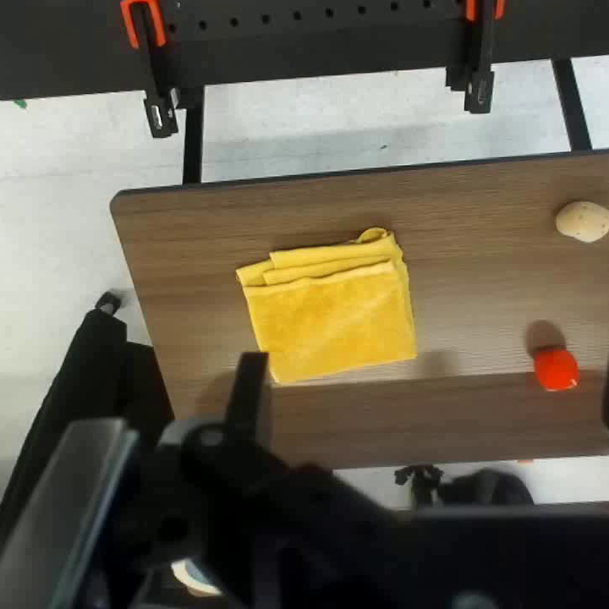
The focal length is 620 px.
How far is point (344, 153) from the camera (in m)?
1.322
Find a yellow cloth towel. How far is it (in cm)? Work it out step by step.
Location: (326, 293)
Edges: (253, 326), (408, 289)
Apparent span = √((408 − 253)² + (326 − 289)²) = 159 px
True span ≈ 18.6 cm
Depth = focal length × true span / apparent span = 620 × 18.6 / 159 = 72.5 cm
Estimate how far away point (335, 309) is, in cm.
71.0
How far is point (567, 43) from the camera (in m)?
0.543
